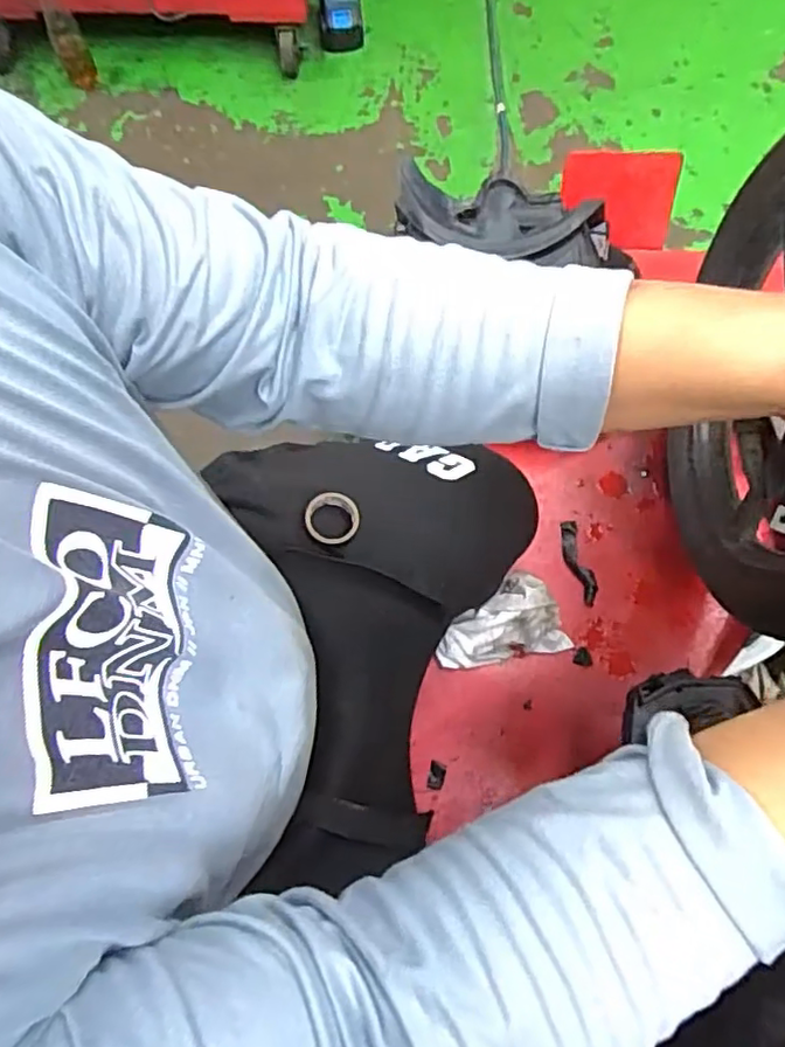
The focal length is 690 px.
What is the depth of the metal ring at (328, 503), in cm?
58.7
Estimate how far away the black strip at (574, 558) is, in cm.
82.5
